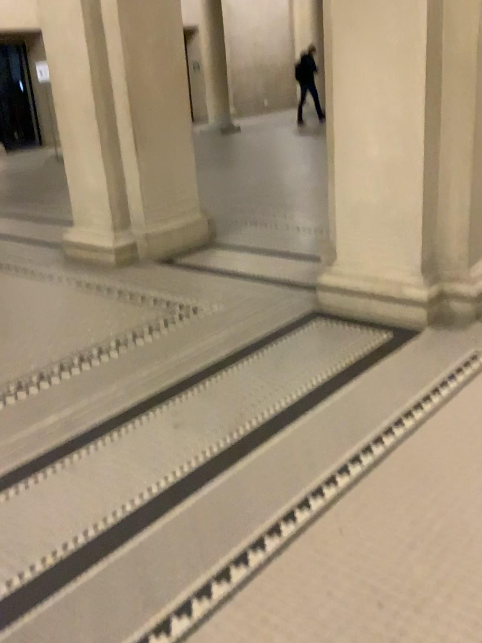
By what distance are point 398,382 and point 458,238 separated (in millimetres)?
926

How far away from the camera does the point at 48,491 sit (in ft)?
8.19

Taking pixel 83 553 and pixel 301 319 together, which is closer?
pixel 83 553

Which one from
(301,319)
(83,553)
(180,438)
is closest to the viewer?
(83,553)

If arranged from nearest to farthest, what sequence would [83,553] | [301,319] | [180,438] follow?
[83,553] < [180,438] < [301,319]

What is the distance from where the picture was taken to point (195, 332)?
3.98 meters

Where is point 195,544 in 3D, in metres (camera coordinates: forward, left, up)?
(2.15, 0.15, -0.72)

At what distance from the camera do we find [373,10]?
10.9 ft

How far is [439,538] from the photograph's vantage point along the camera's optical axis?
2.10 m

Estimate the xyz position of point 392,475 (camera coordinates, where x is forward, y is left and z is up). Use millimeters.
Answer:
(2443, -549, -560)

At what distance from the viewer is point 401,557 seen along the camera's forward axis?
6.65 feet

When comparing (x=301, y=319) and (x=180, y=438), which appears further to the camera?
(x=301, y=319)

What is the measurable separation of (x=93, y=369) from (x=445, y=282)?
1949 millimetres

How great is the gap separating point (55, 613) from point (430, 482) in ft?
4.32

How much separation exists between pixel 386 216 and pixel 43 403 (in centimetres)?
204

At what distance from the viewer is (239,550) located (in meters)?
2.11

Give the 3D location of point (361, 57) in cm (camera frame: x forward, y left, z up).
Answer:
(344, -62, 136)

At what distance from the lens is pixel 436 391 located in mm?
3029

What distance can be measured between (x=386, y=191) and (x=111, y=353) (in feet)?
5.77

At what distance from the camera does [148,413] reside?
3049mm

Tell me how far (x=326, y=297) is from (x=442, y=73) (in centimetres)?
142

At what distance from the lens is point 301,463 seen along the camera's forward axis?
256cm
